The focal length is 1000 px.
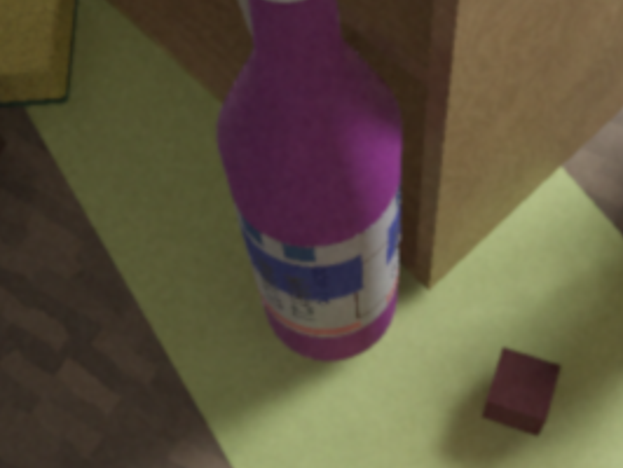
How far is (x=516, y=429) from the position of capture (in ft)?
1.752

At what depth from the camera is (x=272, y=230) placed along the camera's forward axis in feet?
1.365

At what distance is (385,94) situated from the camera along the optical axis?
39.4cm

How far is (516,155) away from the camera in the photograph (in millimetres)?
515

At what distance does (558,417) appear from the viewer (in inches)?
21.08

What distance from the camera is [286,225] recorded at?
406mm

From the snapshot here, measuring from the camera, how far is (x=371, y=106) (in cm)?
37.8

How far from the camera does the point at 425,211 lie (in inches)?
19.44
